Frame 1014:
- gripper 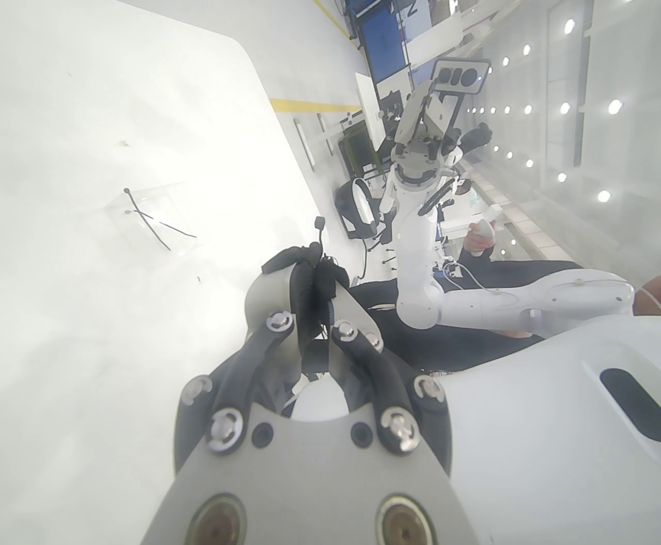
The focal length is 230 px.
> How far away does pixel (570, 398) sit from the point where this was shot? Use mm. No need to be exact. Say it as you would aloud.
Two hundred fifty-five millimetres
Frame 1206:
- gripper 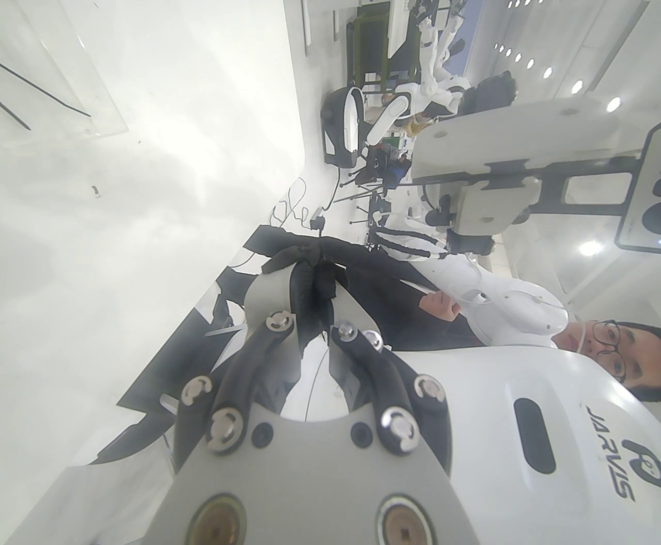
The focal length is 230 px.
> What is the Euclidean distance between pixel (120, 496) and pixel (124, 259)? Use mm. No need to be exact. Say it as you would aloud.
One thousand three hundred twelve millimetres
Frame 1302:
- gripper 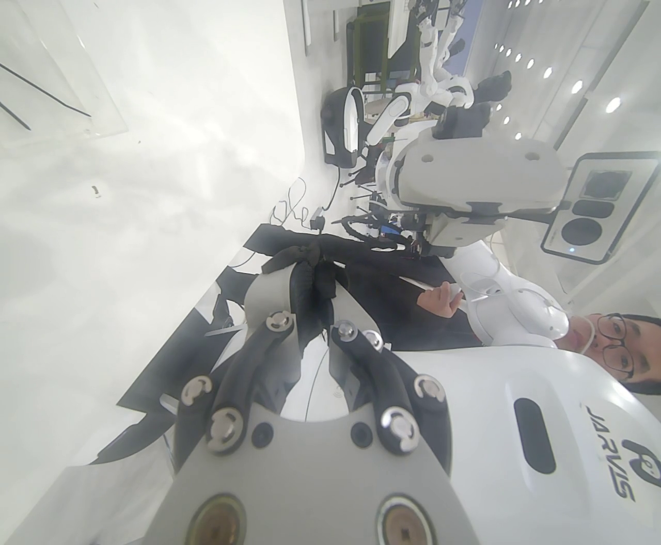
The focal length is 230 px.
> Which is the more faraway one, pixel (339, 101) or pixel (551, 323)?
Pixel (339, 101)
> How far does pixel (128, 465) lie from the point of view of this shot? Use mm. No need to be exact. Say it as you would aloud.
Nine hundred seventy-eight millimetres
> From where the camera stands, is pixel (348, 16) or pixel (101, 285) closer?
Pixel (101, 285)
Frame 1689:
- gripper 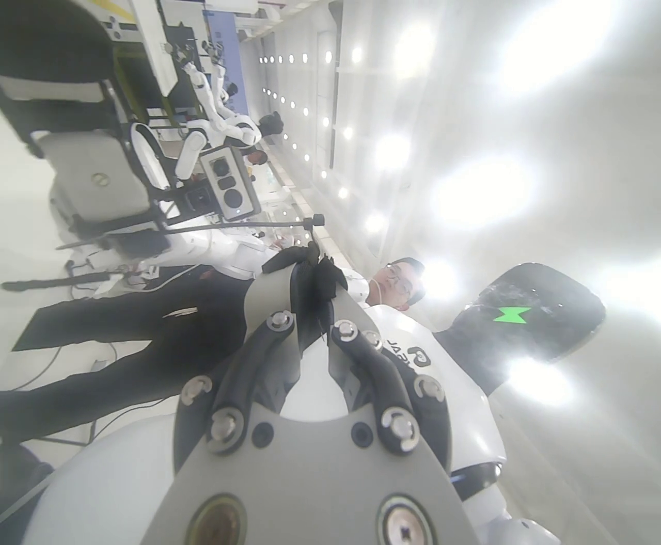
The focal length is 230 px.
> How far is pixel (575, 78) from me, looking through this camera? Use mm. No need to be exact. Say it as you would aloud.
Two thousand three hundred fifty-seven millimetres
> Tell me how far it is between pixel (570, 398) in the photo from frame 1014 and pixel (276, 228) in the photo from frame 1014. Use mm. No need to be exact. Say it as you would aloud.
Five hundred sixty-two millimetres
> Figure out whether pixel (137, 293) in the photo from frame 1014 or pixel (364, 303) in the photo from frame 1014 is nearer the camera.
Pixel (137, 293) in the photo from frame 1014
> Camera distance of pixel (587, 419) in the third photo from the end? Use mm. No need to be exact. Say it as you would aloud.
Two hundred thirty-eight millimetres
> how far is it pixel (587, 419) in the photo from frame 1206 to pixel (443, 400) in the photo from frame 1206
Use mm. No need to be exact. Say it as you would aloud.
Three hundred fourteen millimetres
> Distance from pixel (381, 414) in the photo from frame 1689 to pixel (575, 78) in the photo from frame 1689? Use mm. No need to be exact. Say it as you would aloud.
Four thousand eighteen millimetres
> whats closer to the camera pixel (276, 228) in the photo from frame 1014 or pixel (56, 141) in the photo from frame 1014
Pixel (56, 141) in the photo from frame 1014
